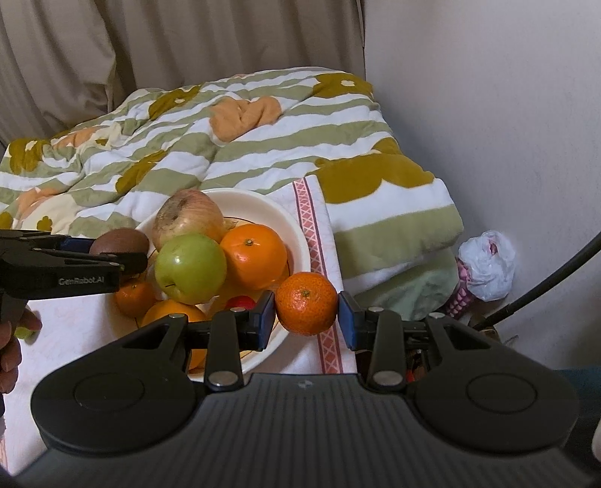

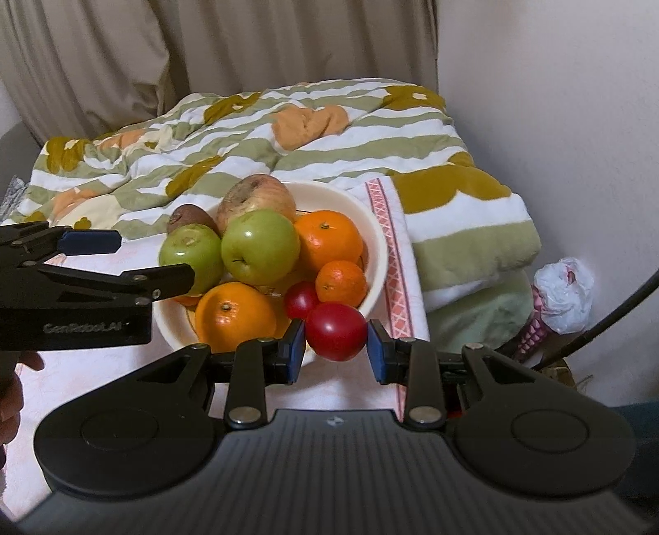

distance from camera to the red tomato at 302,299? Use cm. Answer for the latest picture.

21.5 centimetres

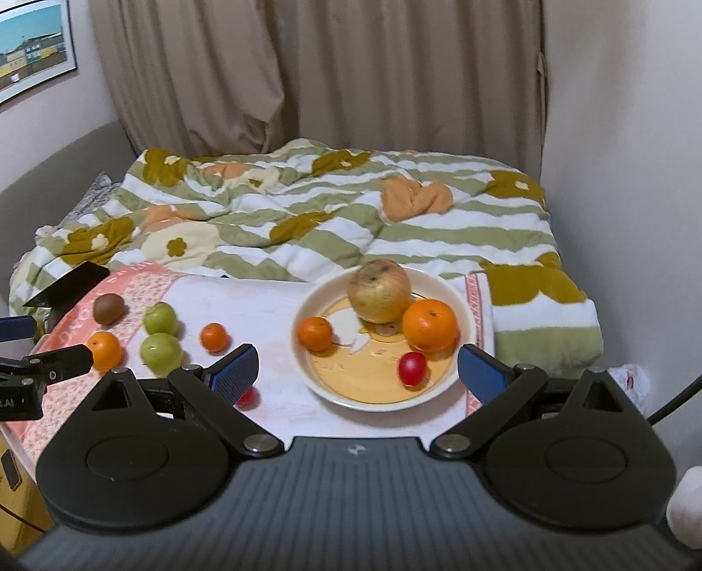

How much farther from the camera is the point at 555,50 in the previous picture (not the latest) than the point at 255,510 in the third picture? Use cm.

35.6 centimetres

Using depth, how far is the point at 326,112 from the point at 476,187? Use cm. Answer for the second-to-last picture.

53.8 centimetres

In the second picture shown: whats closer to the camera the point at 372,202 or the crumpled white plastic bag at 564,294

the point at 372,202

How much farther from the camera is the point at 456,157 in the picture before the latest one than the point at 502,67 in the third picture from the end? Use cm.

19.2 centimetres

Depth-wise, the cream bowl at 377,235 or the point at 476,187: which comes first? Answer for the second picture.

the cream bowl at 377,235

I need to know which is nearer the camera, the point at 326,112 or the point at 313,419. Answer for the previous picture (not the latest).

the point at 313,419

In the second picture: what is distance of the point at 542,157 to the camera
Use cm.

56.9 centimetres

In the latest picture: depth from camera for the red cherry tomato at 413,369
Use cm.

29.8 centimetres

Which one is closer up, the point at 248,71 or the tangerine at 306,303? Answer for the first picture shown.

the tangerine at 306,303

